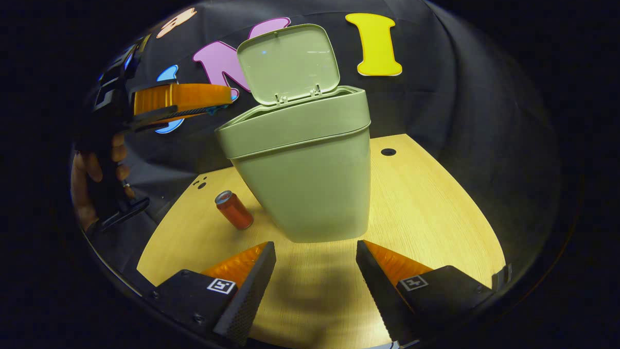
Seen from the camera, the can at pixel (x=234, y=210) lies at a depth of 36.2 cm.
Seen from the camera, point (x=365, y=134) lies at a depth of 18.0 cm.
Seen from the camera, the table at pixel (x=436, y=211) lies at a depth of 28.0 cm.
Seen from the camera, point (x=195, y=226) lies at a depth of 44.9 cm.
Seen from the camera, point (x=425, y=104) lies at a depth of 46.4 cm.
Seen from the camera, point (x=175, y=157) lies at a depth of 65.4 cm.
